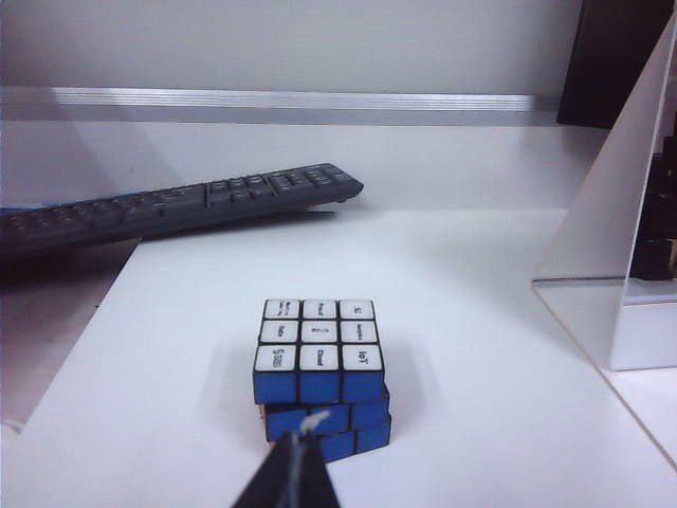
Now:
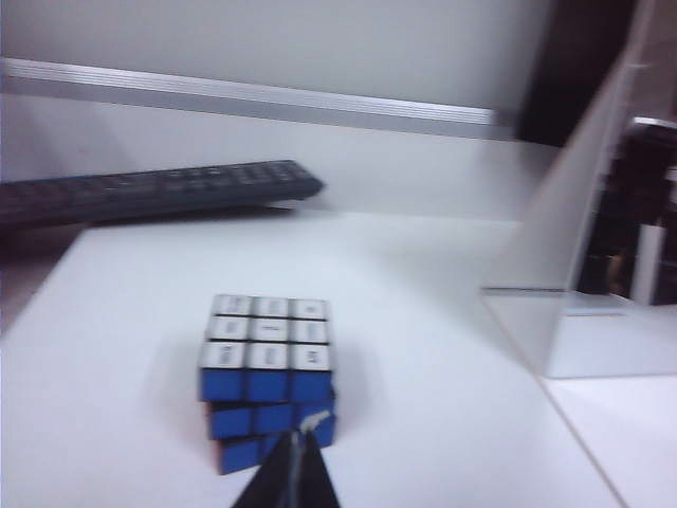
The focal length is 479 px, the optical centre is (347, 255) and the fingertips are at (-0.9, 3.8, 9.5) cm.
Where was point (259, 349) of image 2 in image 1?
[310, 351]
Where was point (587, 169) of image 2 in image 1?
[638, 149]
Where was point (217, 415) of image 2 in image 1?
[271, 417]
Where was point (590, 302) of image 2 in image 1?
[650, 288]
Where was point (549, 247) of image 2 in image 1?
[601, 233]
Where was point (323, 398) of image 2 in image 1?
[376, 398]
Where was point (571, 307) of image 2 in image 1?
[630, 295]
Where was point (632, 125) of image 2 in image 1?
out of view
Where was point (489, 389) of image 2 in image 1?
[547, 384]
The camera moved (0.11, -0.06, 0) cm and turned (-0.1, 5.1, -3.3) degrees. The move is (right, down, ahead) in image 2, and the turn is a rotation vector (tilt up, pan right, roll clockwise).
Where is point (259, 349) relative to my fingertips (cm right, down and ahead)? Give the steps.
Same point in image 1: (310, 351)
Lens distortion: small
Corrected for the turn = (310, 351) rotated by (0.1, -5.1, 3.3) degrees = (261, 348)
Shift in x = 261 − 259 = 2 px, too small to triangulate
Estimated depth ≈ 21.6 cm
Right of the camera = (x − centre x) × depth ÷ focal length = (259 − 347) × 21.6 ÷ 479 = -4.0 cm
Down from the camera = (y − centre y) × depth ÷ focal length = (349 − 255) × 21.6 ÷ 479 = 4.2 cm
Offset = (right, down, depth) − fingertips = (-4.0, 4.2, 21.6) − (-0.9, 3.8, 9.5) = (-3.1, 0.4, 12.1) cm
Would the fingertips close on that exact spot? no
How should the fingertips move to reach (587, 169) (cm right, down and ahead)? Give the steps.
Same point in image 1: (638, 149)
Lens distortion: small
Corrected for the turn = (638, 149) rotated by (0.1, -5.1, 3.3) degrees = (588, 168)
Shift in x = 588 − 587 = 1 px, too small to triangulate
Estimated depth ≈ 28.1 cm
Right of the camera = (x − centre x) × depth ÷ focal length = (587 − 347) × 28.1 ÷ 479 = 14.1 cm
Down from the camera = (y − centre y) × depth ÷ focal length = (169 − 255) × 28.1 ÷ 479 = -5.0 cm
Offset = (right, down, depth) − fingertips = (14.1, -5.0, 28.1) − (-0.9, 3.8, 9.5) = (15.0, -8.8, 18.6) cm
Would the fingertips close on that exact spot? no
